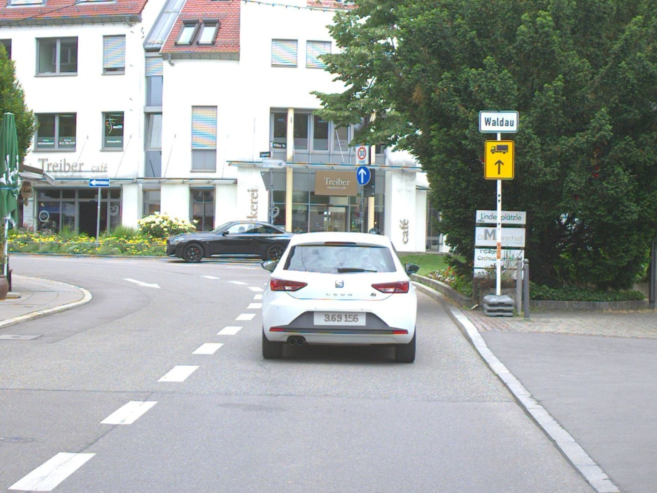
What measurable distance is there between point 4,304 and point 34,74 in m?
42.0

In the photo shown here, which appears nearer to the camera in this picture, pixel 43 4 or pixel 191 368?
pixel 191 368

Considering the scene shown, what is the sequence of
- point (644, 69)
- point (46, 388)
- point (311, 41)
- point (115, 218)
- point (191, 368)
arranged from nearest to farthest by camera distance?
1. point (46, 388)
2. point (191, 368)
3. point (644, 69)
4. point (311, 41)
5. point (115, 218)

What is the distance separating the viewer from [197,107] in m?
64.8

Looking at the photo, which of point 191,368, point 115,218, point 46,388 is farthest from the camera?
point 115,218

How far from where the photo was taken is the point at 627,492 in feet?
30.9

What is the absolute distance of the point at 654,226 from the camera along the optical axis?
26.5 m

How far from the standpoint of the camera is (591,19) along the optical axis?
82.6 feet

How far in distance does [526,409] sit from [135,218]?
52653 mm

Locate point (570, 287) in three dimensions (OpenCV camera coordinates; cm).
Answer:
(423, 72, 2737)

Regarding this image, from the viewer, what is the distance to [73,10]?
219 feet

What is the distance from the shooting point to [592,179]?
24.9 meters

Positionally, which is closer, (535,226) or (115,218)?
(535,226)

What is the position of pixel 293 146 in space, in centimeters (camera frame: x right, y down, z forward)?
(-128, -360, 5669)

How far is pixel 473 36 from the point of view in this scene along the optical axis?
2516 centimetres

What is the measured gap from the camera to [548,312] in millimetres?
25258

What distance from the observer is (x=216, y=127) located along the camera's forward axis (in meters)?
64.8

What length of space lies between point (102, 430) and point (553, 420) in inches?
147

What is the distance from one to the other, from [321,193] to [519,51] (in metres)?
39.9

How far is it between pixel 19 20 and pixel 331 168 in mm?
15620

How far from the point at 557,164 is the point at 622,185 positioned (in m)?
1.14

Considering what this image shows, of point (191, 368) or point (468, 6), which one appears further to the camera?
point (468, 6)

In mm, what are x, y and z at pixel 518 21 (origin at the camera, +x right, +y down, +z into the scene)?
(3162, -3714, 25978)
